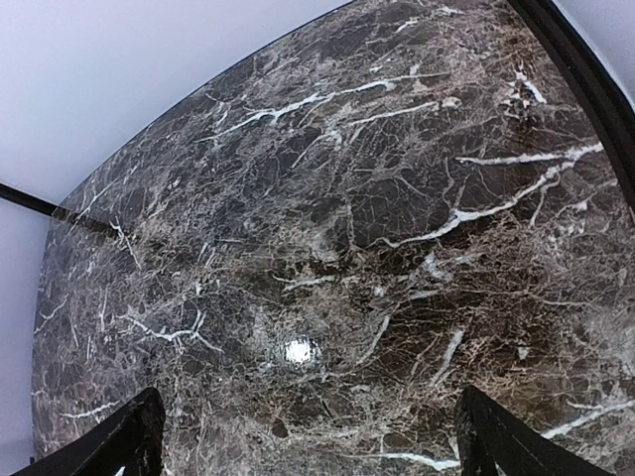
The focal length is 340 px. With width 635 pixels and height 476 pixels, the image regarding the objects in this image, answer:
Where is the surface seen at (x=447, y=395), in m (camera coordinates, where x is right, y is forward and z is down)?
(0.092, 0.195, 0.103)

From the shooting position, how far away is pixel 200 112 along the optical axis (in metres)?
0.456

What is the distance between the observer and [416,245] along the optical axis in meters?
0.239

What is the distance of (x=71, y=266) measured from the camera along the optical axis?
58.3 centimetres

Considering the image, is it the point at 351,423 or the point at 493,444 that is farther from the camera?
the point at 351,423

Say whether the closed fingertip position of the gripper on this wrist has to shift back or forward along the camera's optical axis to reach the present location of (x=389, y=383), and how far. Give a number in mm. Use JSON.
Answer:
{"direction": "forward", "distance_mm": 125}

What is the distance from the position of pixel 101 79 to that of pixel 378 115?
0.479 meters

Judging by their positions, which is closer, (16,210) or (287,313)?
(287,313)

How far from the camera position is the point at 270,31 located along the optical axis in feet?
1.389

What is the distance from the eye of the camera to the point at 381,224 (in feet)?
0.848

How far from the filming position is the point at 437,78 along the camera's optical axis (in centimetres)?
26.8

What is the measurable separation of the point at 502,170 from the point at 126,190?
54.0 cm

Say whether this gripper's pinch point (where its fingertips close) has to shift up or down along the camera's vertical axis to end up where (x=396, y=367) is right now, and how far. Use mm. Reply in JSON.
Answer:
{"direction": "down", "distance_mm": 37}

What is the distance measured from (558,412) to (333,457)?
0.162 meters

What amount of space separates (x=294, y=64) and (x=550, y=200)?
31.9 cm

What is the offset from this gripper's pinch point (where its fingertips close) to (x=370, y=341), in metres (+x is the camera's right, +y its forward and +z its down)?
(0.045, 0.141, 0.022)

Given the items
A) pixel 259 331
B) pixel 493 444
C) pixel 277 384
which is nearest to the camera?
pixel 493 444

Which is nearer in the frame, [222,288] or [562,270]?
[562,270]

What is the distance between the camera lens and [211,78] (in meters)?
0.496

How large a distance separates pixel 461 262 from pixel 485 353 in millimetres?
64

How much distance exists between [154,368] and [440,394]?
314mm

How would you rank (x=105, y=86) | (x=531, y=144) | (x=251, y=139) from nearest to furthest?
1. (x=531, y=144)
2. (x=251, y=139)
3. (x=105, y=86)

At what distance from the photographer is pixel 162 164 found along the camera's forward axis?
47.2 cm

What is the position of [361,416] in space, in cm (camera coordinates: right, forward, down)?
(3.9, 22.0, 12.7)

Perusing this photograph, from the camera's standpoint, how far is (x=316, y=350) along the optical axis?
25.6cm

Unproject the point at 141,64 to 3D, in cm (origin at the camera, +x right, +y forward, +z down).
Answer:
(-26.7, 45.1, -27.9)

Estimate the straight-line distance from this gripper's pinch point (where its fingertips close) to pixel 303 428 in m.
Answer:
0.176
